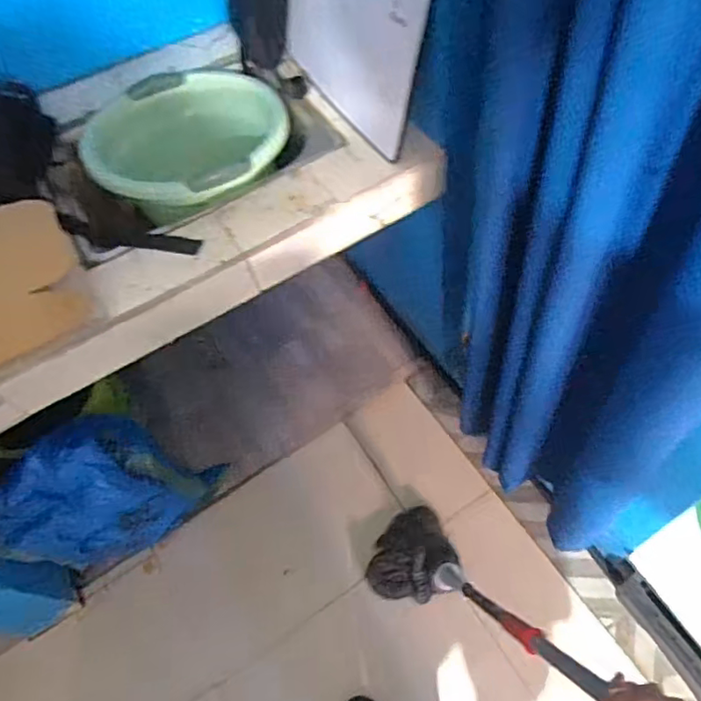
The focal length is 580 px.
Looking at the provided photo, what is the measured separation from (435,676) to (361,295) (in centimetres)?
106.9

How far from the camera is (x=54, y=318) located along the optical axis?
953 millimetres

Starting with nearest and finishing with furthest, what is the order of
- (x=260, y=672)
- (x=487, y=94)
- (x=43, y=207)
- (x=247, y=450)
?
1. (x=487, y=94)
2. (x=43, y=207)
3. (x=260, y=672)
4. (x=247, y=450)

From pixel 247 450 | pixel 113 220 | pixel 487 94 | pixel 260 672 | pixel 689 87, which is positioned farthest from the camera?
pixel 247 450

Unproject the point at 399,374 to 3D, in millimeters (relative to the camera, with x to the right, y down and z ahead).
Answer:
(150, 73, 1703)

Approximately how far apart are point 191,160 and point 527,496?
109.3 cm

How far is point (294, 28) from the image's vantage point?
111.5cm

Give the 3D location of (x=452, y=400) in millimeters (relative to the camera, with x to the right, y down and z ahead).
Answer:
(295, 141, 1612)

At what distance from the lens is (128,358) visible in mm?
1058

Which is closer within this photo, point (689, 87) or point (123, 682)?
point (689, 87)

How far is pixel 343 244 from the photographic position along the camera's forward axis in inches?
40.84

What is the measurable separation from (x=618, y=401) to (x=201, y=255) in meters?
0.706

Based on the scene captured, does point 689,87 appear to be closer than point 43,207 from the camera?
Yes

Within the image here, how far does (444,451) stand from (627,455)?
0.688 meters

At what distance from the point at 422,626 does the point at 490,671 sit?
18.7cm

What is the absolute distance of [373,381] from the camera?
1.715m

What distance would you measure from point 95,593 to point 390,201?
1.185 m

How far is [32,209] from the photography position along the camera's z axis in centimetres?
93.2

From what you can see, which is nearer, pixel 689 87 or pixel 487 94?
pixel 689 87

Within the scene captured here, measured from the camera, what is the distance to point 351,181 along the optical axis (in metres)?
1.005

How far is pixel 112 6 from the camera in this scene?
1.255 metres

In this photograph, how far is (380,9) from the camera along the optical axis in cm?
89.9

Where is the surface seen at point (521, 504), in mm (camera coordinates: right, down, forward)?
(447, 402, 1452)
